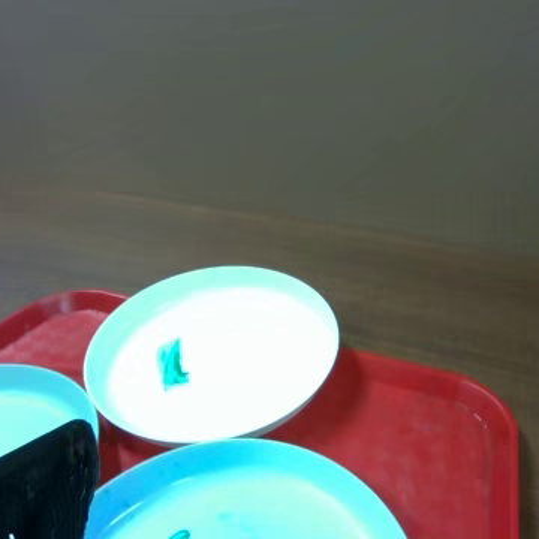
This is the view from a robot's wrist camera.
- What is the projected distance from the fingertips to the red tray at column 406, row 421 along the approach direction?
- 19.3 centimetres
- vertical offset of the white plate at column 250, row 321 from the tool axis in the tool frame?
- 14.5 centimetres down
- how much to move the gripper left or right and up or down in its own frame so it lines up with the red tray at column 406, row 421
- 5.2 centimetres right / 16.8 centimetres down
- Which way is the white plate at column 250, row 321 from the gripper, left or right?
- Left
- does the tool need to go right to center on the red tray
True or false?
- True
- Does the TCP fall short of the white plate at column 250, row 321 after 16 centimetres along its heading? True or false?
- True
